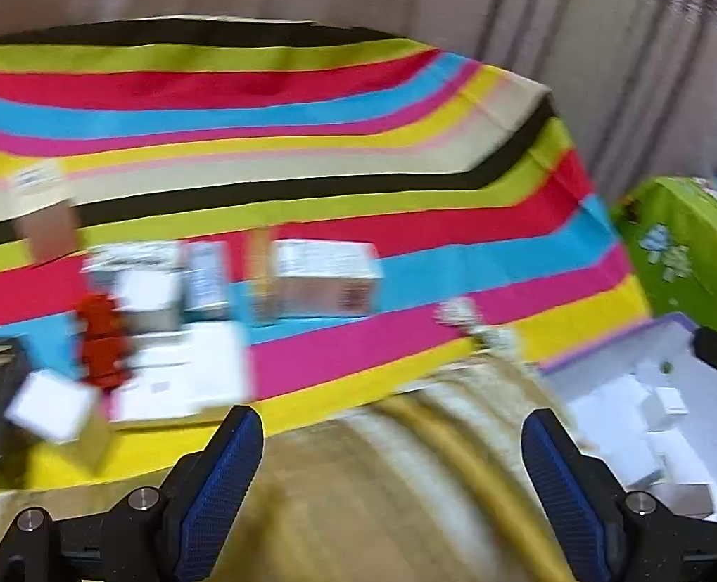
<question>What's the camera's distance to pixel (503, 398)?</question>
<answer>Approximately 211 mm</answer>
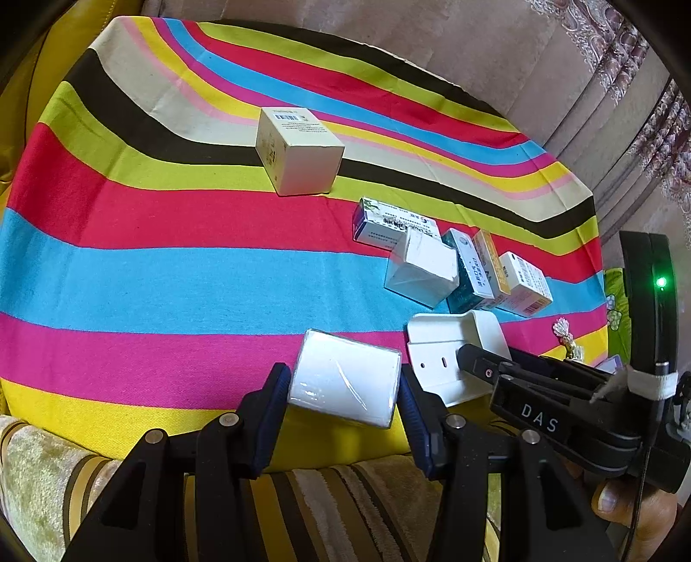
<question>What's the camera's distance to pixel (320, 157)?</question>
<answer>Approximately 191 mm</answer>
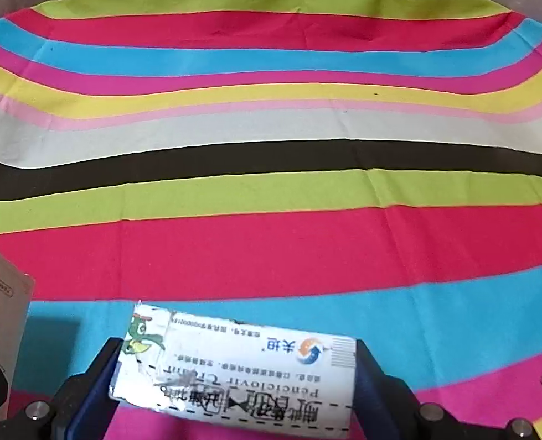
<question>What's the camera's distance to pixel (185, 85)?</question>
<answer>Approximately 381 mm</answer>
